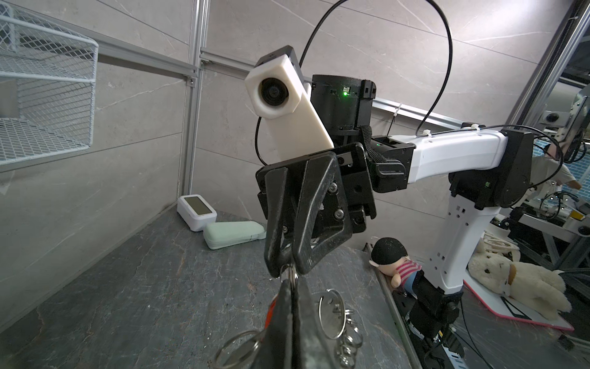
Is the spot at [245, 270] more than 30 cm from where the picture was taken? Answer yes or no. yes
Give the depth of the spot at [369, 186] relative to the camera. It's roughly 17.9 cm from the lens.
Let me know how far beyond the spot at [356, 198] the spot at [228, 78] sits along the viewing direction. About 49.2 cm.
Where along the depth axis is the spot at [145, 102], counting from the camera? Roughly 51.4 cm from the viewpoint.
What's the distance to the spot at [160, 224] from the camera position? That's 60.5 cm.
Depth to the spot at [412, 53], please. The depth is 62.1 cm.
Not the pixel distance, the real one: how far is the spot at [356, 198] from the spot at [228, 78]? roughly 64.3 cm
